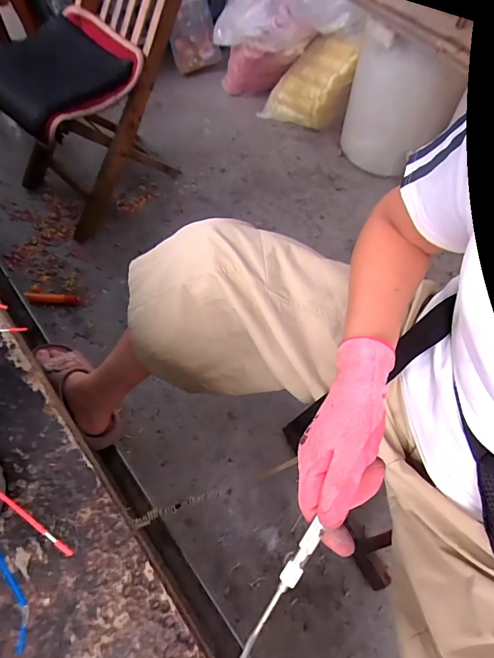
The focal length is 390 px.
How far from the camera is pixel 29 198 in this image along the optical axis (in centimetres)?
120.6

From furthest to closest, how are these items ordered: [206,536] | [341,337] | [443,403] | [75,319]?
[75,319] → [206,536] → [341,337] → [443,403]

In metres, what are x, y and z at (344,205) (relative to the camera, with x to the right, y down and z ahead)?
(0.314, -0.399, 1.254)

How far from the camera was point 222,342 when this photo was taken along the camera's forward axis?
0.60m

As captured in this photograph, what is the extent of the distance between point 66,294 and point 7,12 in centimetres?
114.4

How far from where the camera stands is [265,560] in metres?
0.77

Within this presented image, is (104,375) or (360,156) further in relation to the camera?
(360,156)

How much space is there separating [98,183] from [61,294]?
0.31 m

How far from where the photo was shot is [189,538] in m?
0.79

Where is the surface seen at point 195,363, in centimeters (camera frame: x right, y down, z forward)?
(-8.3, 5.7, 63.4)

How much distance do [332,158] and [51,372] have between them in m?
1.15

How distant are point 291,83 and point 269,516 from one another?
4.341 feet

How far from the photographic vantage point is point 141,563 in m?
0.31

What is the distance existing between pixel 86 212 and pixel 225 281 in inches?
29.27

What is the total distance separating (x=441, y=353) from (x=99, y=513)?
0.36 meters

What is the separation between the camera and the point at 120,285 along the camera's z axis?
1.09m

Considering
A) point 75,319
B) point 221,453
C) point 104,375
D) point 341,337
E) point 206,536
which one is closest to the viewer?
point 341,337

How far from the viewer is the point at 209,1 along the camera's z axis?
1.42 meters

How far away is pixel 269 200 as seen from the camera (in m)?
1.23

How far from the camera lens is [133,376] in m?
0.67

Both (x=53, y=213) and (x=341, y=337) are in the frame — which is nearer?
(x=341, y=337)

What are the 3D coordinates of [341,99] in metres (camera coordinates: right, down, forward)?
(0.319, -0.775, 1.316)

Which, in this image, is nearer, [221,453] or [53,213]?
[221,453]
